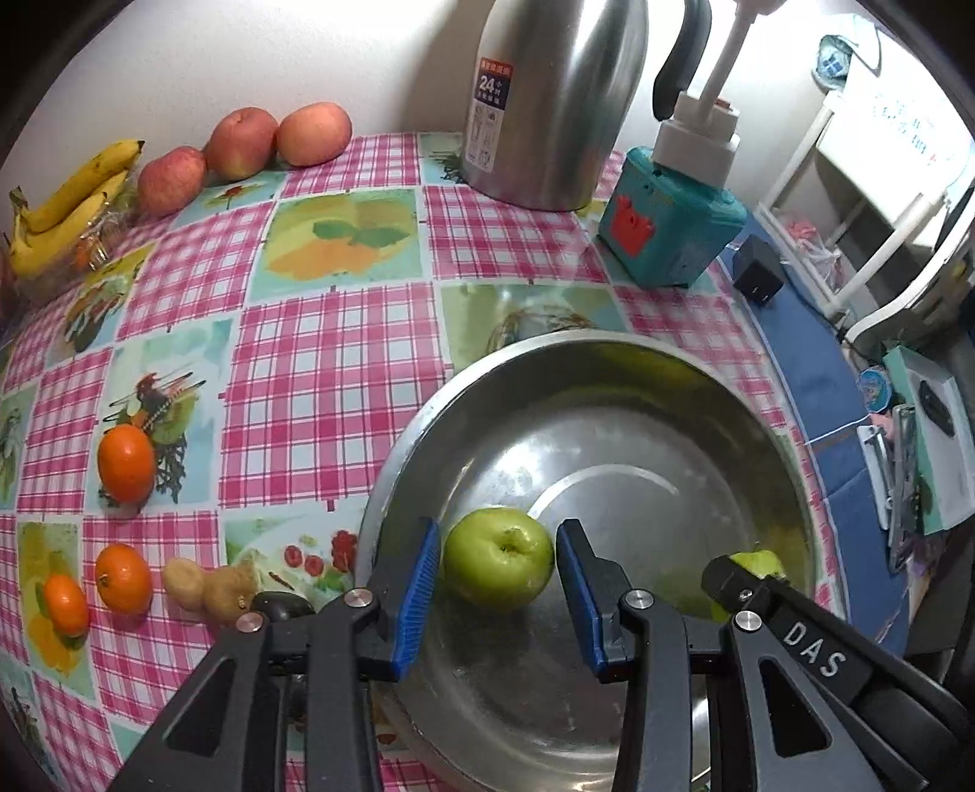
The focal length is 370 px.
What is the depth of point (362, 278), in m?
0.20
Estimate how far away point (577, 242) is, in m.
0.25
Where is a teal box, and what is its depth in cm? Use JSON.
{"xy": [665, 223], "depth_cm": 19.3}
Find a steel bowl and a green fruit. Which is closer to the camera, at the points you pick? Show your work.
Steel bowl: pixel (617, 432), depth: about 19.1 cm
Green fruit: pixel (499, 557), depth: about 10.2 cm
Depths: 10.2 < 19.1
Answer: green fruit
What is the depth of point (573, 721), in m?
0.13
